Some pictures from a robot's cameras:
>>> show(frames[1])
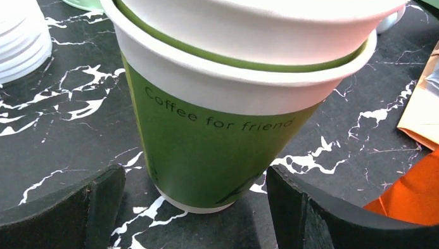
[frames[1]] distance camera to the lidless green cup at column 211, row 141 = 9 centimetres.
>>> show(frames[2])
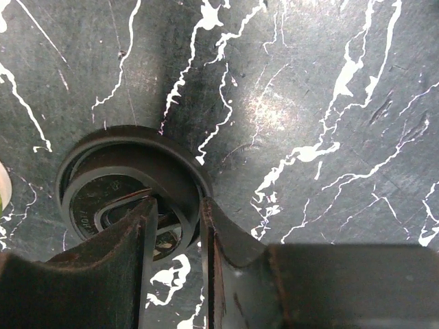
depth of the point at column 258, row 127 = 15 centimetres.
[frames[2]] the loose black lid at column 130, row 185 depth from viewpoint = 14 centimetres.
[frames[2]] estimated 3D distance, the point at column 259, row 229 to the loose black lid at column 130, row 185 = 8 centimetres.
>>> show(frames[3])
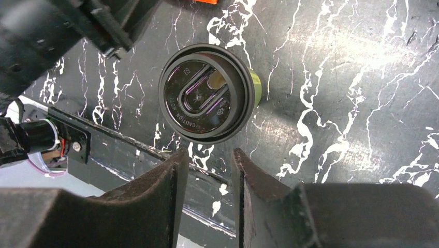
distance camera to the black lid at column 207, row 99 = 19 centimetres.
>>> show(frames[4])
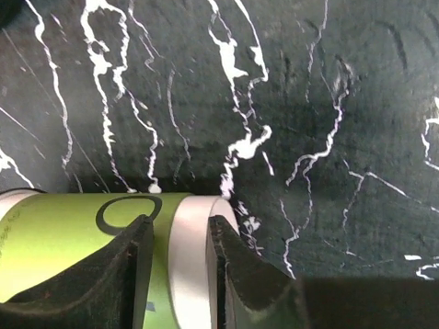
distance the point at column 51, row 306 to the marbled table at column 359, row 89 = 13 centimetres.
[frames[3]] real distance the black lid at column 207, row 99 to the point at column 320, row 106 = 15 centimetres.
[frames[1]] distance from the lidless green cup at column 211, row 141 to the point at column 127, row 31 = 4 centimetres.
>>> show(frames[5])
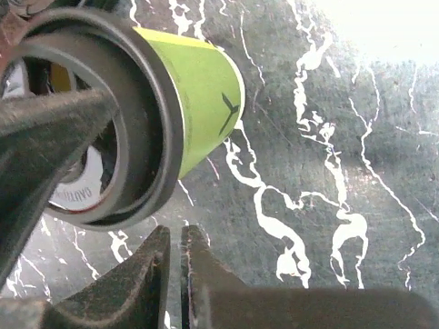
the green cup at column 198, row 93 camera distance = 17 centimetres.
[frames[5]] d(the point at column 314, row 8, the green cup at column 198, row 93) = 9 centimetres.
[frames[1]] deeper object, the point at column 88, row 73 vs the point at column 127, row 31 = The point at column 88, row 73.
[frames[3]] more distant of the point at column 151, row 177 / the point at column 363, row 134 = The point at column 363, row 134.
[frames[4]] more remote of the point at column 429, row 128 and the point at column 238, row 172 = The point at column 238, row 172.
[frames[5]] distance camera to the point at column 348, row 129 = 22 centimetres.
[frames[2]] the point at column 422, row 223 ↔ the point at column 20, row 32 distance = 23 centimetres.
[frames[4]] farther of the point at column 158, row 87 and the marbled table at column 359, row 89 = The point at column 158, row 87.
